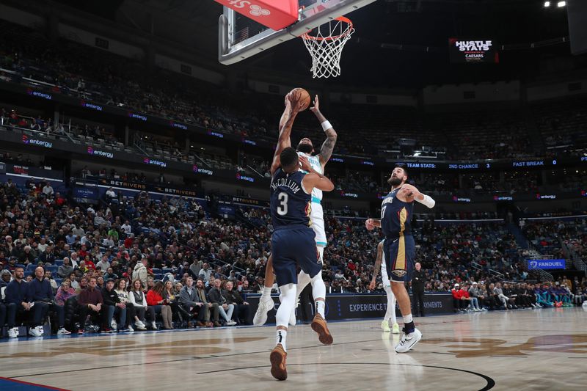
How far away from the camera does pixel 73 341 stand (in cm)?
902

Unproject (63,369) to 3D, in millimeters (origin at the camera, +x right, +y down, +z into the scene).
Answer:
(-2117, 1601, 4902)

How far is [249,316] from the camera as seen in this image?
1562 centimetres

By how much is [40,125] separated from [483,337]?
83.3ft

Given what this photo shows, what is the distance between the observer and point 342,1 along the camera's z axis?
777 cm

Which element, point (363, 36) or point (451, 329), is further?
point (363, 36)

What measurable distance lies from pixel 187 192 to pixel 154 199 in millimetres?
2248

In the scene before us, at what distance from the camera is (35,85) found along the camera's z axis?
27172mm

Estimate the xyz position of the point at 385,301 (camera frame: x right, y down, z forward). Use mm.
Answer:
(3428, 3961, 19828)

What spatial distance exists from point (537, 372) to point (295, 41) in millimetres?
36189

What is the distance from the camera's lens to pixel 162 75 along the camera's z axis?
3672cm

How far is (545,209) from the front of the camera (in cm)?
4359

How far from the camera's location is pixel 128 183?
2895cm

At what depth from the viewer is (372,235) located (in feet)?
119

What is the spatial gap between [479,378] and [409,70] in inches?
1694

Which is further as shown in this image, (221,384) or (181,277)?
(181,277)

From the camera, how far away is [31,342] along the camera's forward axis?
29.3 ft

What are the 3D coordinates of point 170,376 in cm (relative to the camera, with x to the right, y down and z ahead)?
(-100, 147, 433)

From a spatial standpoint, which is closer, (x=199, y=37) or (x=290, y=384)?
(x=290, y=384)

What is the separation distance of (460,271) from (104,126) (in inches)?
955

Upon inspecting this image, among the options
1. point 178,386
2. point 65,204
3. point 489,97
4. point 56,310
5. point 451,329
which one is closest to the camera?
point 178,386

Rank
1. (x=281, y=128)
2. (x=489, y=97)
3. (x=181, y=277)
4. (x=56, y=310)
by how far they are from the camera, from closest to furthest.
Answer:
1. (x=281, y=128)
2. (x=56, y=310)
3. (x=181, y=277)
4. (x=489, y=97)

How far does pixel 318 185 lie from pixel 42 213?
62.9 feet
